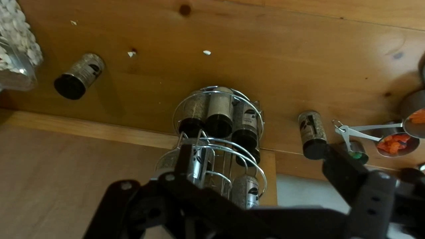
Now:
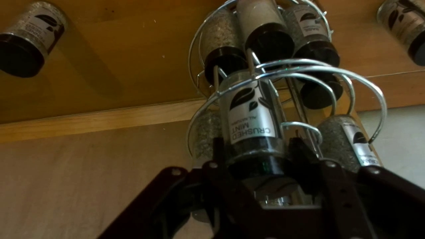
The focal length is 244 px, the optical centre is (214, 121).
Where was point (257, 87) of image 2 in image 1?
[198, 150]
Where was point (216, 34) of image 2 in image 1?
[192, 107]
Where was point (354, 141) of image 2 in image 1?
[249, 192]
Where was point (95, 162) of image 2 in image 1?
[89, 160]
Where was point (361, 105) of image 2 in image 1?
[288, 170]
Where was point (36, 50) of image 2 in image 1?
[82, 85]
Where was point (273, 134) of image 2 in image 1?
[196, 177]
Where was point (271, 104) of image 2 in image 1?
[202, 160]
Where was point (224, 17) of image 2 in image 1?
[201, 97]
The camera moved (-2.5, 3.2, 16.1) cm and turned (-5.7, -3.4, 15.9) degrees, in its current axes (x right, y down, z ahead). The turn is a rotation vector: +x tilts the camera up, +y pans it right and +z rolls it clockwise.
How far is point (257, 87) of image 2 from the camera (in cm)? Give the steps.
In image 1: (198, 150)
Lens distortion: small
Without the rotation = (198, 150) rotated by (5.7, 3.4, -15.9) degrees = (218, 127)
Disparity in y = 127 - 87 = 40 px
Pixels from centre = 127 - 121 = 6 px
Depth = (focal length · move down - pixels from centre · move ahead) / disparity = (244 · 3.2 - 6 · 16.1) / 40 = (780.8 - 96.6) / 40 = 684.2 / 40 = 17.1 cm
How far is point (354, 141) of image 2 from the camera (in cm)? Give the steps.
In image 1: (249, 192)
Lens distortion: small
Without the rotation = (249, 192) rotated by (5.7, 3.4, -15.9) degrees = (278, 153)
Disparity in x = 278 - 354 = -76 px
Pixels from centre = 278 - 214 = 64 px
Depth = (focal length · move right - pixels from centre · move ahead) / disparity = (244 · (-2.5) - 64 · 16.1) / (-76) = (-610 - 1030.4) / (-76) = -1640.4 / (-76) = 21.6 cm
